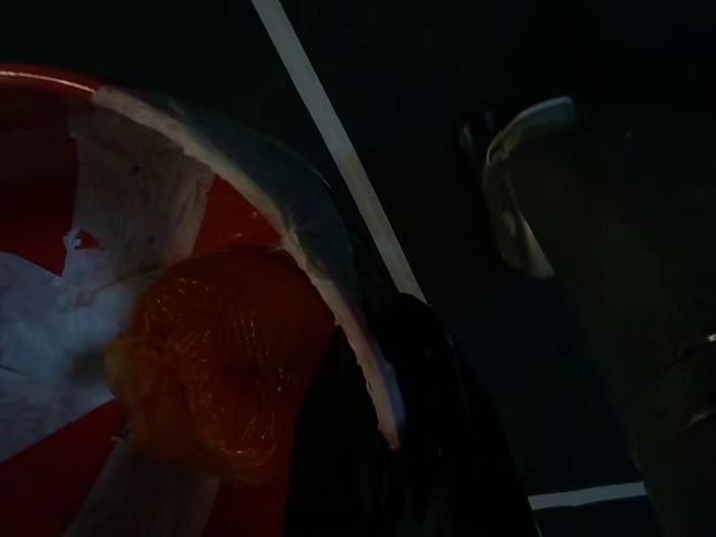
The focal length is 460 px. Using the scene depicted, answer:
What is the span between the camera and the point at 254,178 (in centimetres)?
6.3

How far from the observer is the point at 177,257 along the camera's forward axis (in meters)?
0.140

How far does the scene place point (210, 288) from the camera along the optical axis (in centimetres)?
11.6

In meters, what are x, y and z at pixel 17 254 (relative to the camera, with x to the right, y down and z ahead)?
(-0.101, -0.004, 0.133)

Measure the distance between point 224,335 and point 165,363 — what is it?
21 mm

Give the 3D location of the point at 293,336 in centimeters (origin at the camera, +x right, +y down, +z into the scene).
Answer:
(-1.6, 1.7, 11.1)

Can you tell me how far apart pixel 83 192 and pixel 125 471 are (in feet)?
0.299

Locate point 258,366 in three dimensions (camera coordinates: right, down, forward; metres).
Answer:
(-0.025, 0.025, 0.112)

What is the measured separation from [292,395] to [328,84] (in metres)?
0.636

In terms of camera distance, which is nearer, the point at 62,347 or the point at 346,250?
the point at 346,250

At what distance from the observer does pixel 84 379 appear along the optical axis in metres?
0.151

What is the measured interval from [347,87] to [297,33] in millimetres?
103

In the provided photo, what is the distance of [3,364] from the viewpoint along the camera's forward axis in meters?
0.138

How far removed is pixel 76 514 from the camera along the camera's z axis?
0.143m

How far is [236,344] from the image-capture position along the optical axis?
4.44 inches

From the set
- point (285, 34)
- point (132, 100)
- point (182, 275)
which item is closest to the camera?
point (132, 100)

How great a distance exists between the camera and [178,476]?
146 mm

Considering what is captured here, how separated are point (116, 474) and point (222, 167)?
0.436ft

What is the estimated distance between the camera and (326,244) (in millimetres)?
67

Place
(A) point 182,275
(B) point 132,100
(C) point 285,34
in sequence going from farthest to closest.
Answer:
(C) point 285,34 > (A) point 182,275 > (B) point 132,100

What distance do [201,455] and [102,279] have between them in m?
0.065

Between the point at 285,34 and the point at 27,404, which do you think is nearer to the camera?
the point at 27,404

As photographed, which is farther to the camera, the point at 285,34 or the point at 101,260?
the point at 285,34
